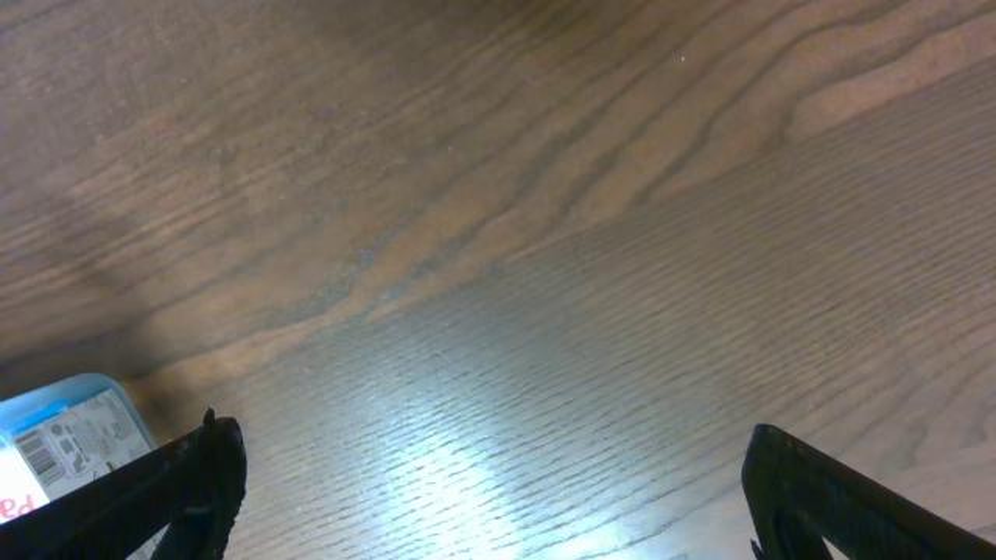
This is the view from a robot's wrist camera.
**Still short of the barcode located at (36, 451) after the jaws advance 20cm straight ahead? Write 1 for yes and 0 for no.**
0

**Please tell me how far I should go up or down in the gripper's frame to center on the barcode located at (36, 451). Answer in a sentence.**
Shift 7.9cm down.

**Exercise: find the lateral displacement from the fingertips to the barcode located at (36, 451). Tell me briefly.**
18.8cm left.

